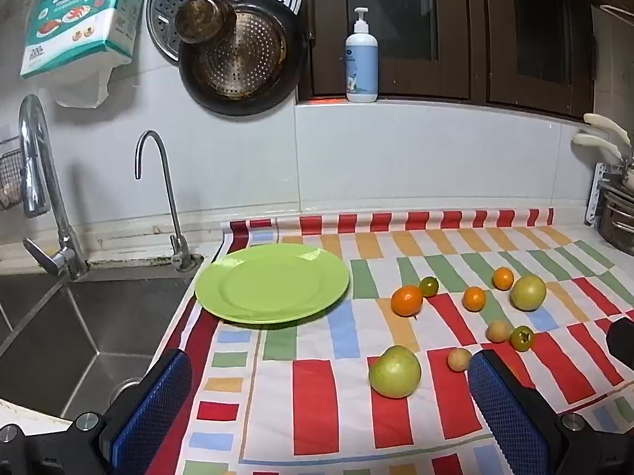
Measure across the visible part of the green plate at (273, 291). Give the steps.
Real size ≈ 22.3 cm
Edge pixels: (194, 288), (350, 279)
Size in the image = √((350 - 194)² + (288 - 279)²) = 156 px
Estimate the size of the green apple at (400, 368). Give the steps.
Real size ≈ 4.9 cm
Edge pixels: (380, 394), (414, 353)
Size in the image = √((414 - 380)² + (394 - 353)²) = 53 px
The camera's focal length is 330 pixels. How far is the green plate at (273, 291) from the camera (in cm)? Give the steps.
Distance from the camera = focal length · real size / size in the image = 330 · 22.3 / 156 = 47.2 cm
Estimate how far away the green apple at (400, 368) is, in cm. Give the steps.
Distance from the camera = focal length · real size / size in the image = 330 · 4.9 / 53 = 30.5 cm
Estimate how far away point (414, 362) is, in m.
0.293
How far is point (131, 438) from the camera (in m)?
0.064
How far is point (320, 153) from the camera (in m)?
0.604
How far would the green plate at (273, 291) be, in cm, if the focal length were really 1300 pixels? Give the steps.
Distance from the camera = focal length · real size / size in the image = 1300 · 22.3 / 156 = 185.8 cm
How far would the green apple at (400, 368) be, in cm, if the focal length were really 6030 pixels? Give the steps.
Distance from the camera = focal length · real size / size in the image = 6030 · 4.9 / 53 = 557.5 cm
